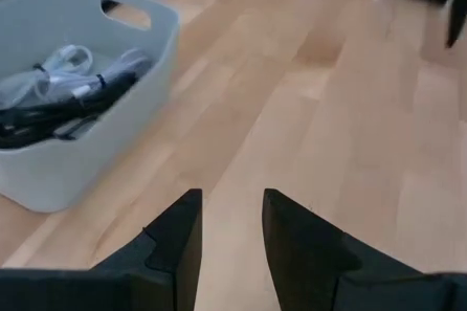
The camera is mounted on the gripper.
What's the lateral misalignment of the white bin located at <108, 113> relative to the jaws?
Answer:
78 mm left
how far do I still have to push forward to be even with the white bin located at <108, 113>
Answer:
148 mm
